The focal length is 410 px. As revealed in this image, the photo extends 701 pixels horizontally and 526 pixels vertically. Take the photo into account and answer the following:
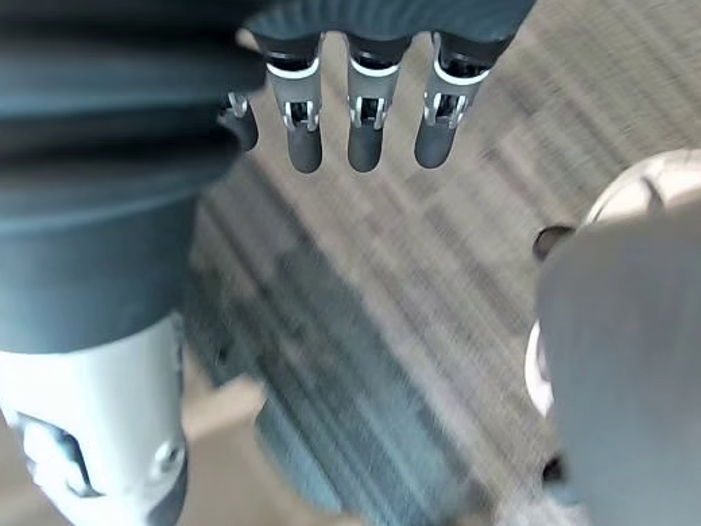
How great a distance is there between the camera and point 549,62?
53.5 cm

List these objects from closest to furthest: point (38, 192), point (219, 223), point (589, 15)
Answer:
point (38, 192) → point (589, 15) → point (219, 223)

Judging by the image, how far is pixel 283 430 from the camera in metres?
0.70

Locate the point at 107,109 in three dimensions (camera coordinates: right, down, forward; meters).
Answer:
(-0.030, -0.019, 0.049)

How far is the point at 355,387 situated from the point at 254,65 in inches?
25.27

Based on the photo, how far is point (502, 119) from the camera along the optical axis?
0.56 m

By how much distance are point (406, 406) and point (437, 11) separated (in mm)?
623

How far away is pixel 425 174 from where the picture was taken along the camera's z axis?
0.60m

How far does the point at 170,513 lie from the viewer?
95 millimetres

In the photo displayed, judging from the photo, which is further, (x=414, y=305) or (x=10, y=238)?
(x=414, y=305)

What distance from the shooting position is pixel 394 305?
63.2 centimetres

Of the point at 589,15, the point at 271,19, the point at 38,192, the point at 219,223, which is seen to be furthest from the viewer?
the point at 219,223

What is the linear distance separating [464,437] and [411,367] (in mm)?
124

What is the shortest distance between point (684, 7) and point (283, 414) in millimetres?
790

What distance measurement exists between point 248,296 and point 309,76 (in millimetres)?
615

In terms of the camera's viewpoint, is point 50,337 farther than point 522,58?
No

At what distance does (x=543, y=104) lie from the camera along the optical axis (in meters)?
0.54

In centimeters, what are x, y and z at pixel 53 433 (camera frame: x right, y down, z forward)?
(-5.0, 2.9, 6.7)

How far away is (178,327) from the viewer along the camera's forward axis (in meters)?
0.08

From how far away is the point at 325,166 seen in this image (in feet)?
2.15

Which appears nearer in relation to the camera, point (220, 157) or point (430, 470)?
point (220, 157)

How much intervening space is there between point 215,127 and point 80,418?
0.174 ft

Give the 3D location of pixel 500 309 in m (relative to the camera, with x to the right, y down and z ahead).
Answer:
(0.211, 0.065, 0.579)
